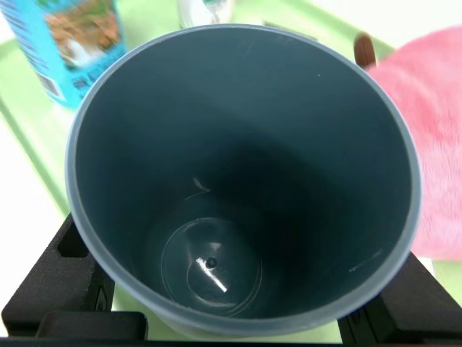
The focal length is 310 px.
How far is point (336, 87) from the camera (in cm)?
9.1
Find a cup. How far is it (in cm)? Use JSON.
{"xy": [244, 169], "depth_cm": 14.3}
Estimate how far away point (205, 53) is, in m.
0.098
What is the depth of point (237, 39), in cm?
9.5
